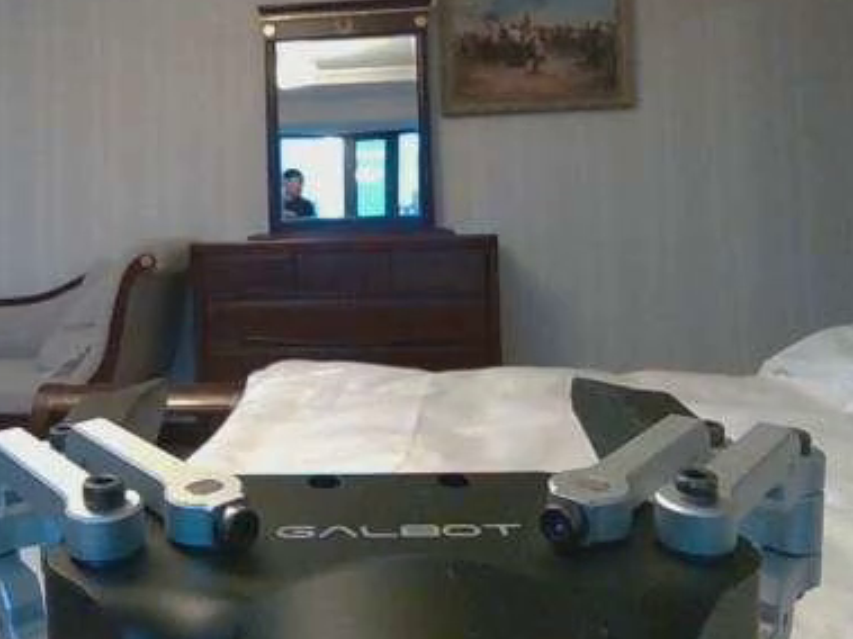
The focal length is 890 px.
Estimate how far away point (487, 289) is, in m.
3.201
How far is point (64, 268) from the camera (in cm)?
388.5
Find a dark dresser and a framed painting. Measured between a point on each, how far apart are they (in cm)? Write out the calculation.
Dark dresser: at (401, 300), depth ≈ 322.9 cm
Framed painting: at (532, 37), depth ≈ 369.2 cm
Gap in the image plane ≈ 119.4 cm
Depth gap = 369.2 − 322.9 = 46.3 cm
Total distance = √(gap in the image plane² + depth gap²) = √(119.4² + 46.3²) = 128.1 cm
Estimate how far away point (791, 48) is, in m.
3.572
